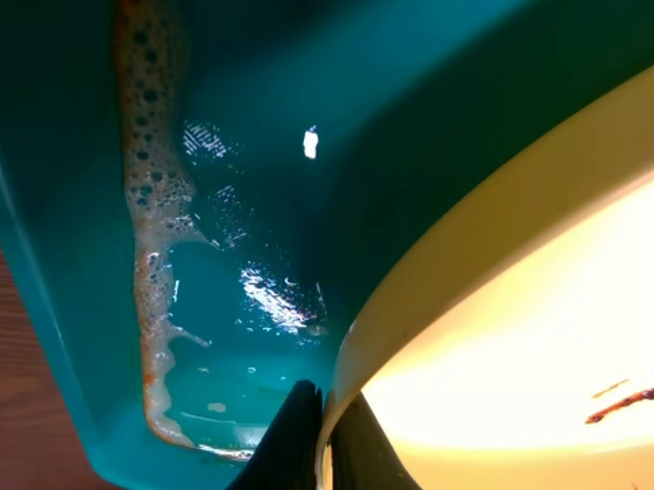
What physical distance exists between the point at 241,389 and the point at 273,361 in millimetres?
18

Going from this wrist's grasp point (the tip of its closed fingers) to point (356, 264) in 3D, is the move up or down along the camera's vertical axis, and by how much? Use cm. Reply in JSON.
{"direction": "up", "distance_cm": 3.0}

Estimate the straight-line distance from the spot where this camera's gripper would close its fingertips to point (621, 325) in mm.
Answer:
75

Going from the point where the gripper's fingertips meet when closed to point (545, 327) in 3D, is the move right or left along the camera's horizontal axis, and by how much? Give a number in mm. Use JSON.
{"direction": "right", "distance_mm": 52}

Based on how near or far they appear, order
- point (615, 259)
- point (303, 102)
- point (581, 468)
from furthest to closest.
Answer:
point (581, 468) > point (615, 259) > point (303, 102)

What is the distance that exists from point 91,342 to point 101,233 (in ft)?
0.101

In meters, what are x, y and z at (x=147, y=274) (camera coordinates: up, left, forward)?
(-0.006, 0.034, 0.084)

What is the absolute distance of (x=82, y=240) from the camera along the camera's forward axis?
7.1cm

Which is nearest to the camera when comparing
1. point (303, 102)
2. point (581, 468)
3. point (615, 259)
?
point (303, 102)

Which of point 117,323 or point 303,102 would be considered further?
point 117,323

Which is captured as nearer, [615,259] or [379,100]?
[379,100]

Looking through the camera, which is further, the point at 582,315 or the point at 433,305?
the point at 582,315

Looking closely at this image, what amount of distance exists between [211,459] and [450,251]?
130 mm

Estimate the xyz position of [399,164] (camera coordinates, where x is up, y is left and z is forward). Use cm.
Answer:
(1.3, -1.2, 7.1)

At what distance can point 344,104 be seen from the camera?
6.3cm

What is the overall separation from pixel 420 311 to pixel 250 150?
35 mm

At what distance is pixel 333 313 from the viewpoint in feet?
0.328

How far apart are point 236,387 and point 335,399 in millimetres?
54

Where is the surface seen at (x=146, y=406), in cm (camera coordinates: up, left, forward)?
(-4.6, 5.1, 12.5)

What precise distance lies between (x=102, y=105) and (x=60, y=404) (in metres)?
0.112

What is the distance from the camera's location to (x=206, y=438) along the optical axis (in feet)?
0.475

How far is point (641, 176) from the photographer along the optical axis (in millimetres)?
52

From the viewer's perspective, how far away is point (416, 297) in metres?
0.067

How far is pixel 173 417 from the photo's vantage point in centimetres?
13.2

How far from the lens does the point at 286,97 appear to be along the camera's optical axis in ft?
0.200

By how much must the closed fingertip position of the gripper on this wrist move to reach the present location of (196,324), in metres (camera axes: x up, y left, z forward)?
(0.016, 0.028, 0.003)

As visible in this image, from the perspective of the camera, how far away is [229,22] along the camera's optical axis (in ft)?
0.173
